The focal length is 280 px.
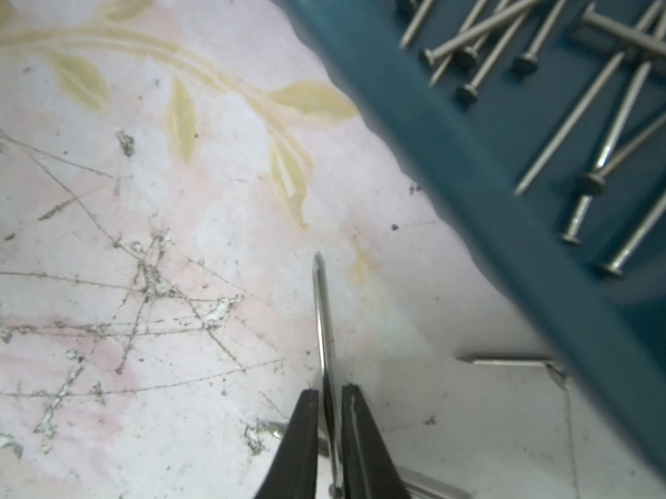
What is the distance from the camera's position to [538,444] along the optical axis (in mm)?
93

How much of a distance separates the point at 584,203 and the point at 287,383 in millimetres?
107

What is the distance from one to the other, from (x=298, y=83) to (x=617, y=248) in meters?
0.106

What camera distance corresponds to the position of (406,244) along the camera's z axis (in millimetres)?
93

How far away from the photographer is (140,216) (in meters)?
0.102

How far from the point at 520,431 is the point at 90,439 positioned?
6.29 inches

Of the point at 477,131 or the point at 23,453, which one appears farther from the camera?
the point at 23,453

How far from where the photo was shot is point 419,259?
0.092 metres

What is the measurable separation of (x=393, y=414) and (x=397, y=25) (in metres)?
0.117

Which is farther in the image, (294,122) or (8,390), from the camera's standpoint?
(8,390)

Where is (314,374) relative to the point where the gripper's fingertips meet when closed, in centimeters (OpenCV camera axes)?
(-0.5, -0.8, 0.3)

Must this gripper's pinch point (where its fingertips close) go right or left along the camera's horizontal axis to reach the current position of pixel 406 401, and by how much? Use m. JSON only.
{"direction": "right", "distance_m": 0.026}

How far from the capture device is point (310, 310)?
3.84 inches

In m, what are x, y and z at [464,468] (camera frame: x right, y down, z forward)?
(0.044, 0.068, 0.096)

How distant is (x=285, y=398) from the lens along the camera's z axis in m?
0.101

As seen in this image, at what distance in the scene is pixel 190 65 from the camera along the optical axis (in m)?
0.095

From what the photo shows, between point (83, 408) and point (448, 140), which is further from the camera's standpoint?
point (83, 408)

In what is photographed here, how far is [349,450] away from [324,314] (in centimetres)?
3.7

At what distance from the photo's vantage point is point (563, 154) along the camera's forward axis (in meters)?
0.082

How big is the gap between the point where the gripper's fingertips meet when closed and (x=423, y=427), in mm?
33

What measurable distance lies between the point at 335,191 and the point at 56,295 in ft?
0.381

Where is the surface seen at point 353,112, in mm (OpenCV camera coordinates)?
(7, -42, 91)

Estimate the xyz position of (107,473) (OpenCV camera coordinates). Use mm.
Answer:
(-91, 84, 111)

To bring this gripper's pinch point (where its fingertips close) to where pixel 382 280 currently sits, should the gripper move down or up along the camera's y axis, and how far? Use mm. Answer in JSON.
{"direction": "up", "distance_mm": 39}

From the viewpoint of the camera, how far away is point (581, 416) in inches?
3.59
